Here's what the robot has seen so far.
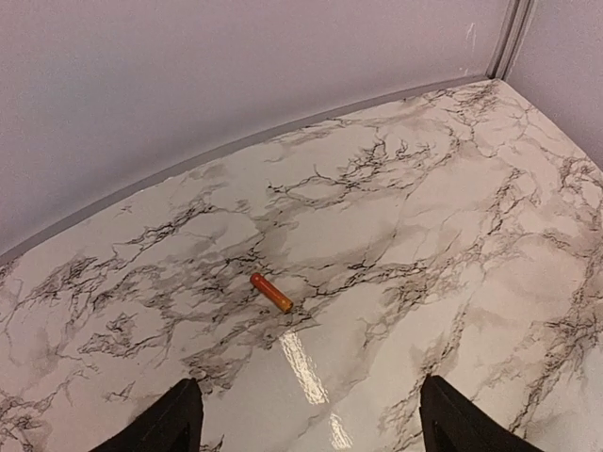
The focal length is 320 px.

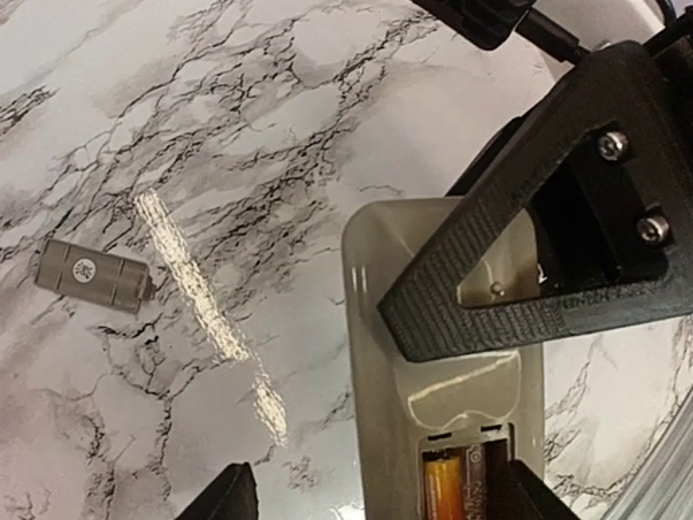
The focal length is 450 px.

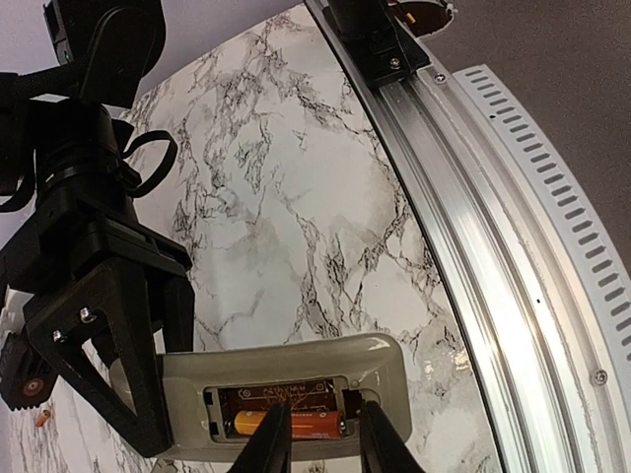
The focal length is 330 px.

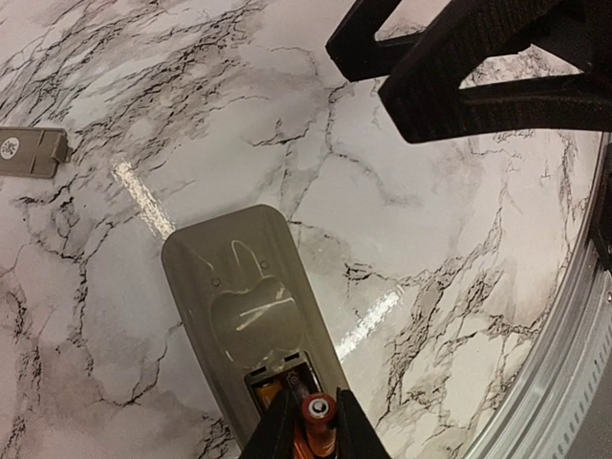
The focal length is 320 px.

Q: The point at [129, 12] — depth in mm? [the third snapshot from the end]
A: 227mm
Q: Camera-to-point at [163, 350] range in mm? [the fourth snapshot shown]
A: 112mm
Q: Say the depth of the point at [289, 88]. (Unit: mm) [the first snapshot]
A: 367mm
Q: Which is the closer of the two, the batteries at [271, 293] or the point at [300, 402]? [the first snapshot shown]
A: the point at [300, 402]
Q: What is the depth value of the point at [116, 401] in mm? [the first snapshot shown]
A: 213mm
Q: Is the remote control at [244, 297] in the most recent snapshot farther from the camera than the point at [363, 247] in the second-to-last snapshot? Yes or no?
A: no
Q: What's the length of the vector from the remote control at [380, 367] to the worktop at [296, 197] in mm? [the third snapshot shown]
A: 191mm
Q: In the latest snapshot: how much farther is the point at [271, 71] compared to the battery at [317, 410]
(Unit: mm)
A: 66mm
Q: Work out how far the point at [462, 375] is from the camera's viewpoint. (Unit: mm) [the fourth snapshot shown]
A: 151mm
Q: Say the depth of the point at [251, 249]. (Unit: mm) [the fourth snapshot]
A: 111mm
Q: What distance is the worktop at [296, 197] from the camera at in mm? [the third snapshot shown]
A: 280mm
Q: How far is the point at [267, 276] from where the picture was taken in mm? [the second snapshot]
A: 209mm
